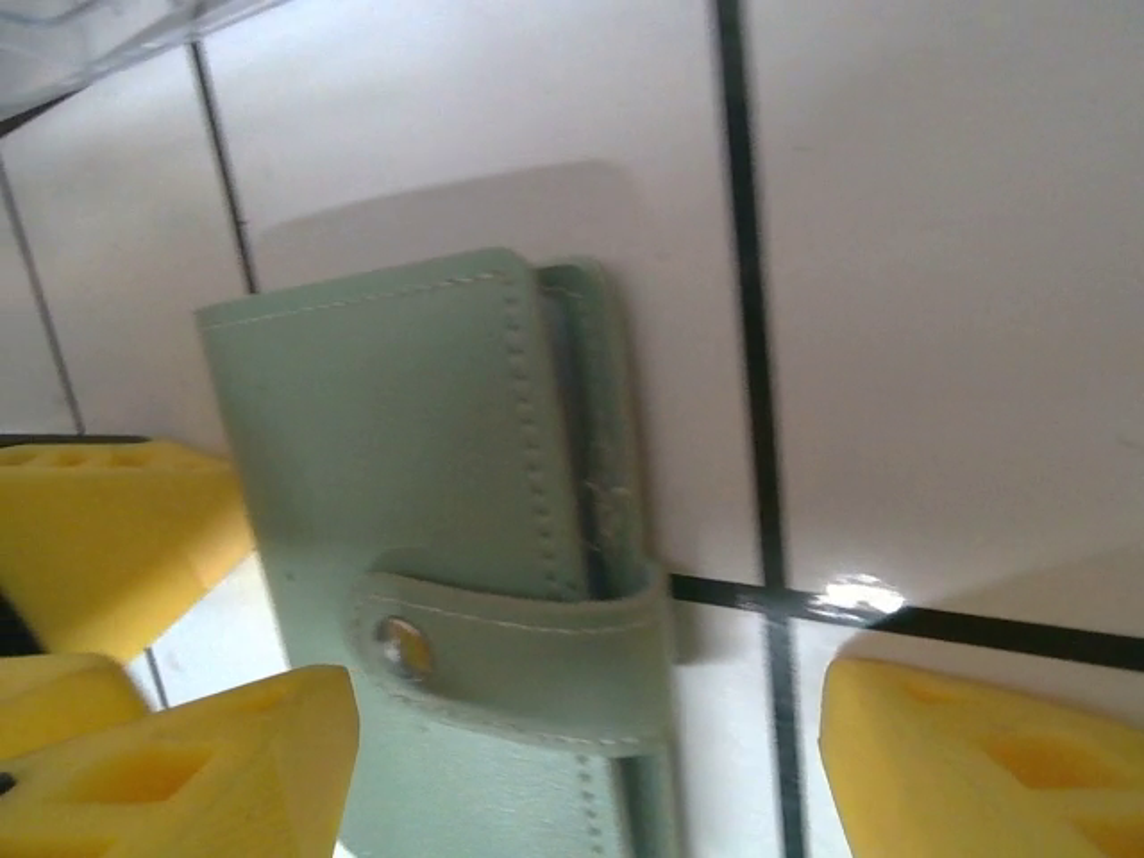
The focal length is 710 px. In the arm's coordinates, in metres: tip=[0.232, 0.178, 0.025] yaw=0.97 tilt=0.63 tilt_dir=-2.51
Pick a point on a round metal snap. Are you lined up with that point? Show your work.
Round metal snap: at (406, 651)
Going straight down, the gripper lands at: (587, 697)
Gap right in the image ≈ -0.024 m
Gap up in the image ≈ 0.003 m
Image right, in the arm's axes = (cos(yaw), sin(yaw)) = (cos(0.97), sin(0.97)) = (0.565, 0.825)
Image up, in the arm's axes = (-sin(yaw), cos(yaw)) = (-0.825, 0.565)
Move = gap right × image right + gap up × image up = -0.024 × (0.565, 0.825) + 0.003 × (-0.825, 0.565) = (-0.016, -0.018) m
Goal = tip + move = (0.232, 0.178) + (-0.016, -0.018) = (0.216, 0.160) m
Length of the move = √((-0.016)² + (-0.018)²) = 0.024 m
Lined up (within 0.02 m)? 0.024 ≥ 0.02, so no
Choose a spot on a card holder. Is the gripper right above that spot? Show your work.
Card holder: at (426, 415)
Going straight down, the gripper lands at: (587, 697)
Gap right in the image ≈ -0.021 m
Gap up in the image ≈ 0.036 m
Image right, in the arm's axes = (cos(yaw), sin(yaw)) = (cos(0.97), sin(0.97)) = (0.565, 0.825)
Image up, in the arm's axes = (-sin(yaw), cos(yaw)) = (-0.825, 0.565)
Move = gap right × image right + gap up × image up = -0.021 × (0.565, 0.825) + 0.036 × (-0.825, 0.565) = (-0.042, 0.003) m
Goal = tip + move = (0.232, 0.178) + (-0.042, 0.003) = (0.190, 0.181) m
Length of the move = √((-0.042)² + 0.003²) = 0.042 m
Lined up (within 0.02 m)? 0.042 ≥ 0.02, so no
